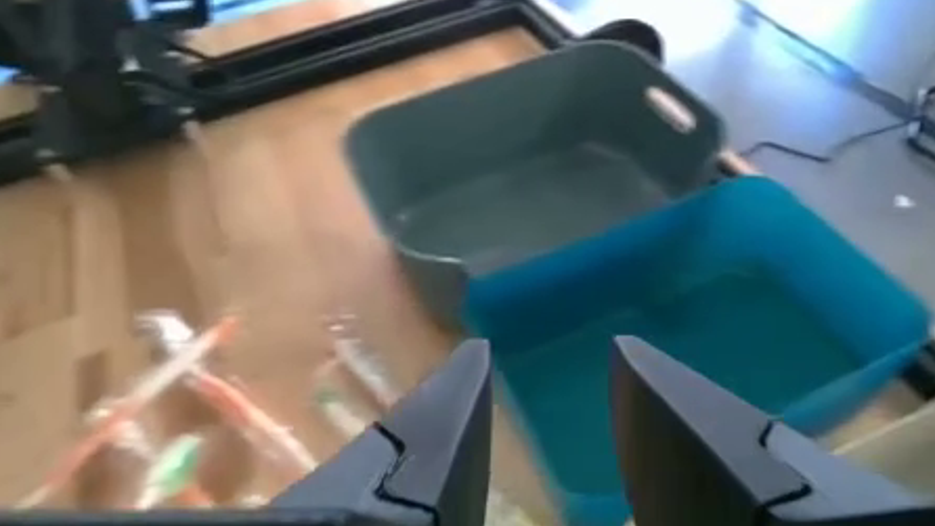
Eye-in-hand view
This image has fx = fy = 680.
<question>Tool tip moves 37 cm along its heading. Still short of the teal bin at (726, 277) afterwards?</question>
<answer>no</answer>
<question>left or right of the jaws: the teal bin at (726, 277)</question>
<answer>right</answer>
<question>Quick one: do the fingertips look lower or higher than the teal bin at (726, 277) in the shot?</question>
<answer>lower</answer>
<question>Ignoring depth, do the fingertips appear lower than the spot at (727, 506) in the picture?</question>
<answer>no</answer>
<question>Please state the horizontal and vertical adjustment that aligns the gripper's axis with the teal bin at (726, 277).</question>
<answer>12.3 cm to the right, 10.1 cm down</answer>
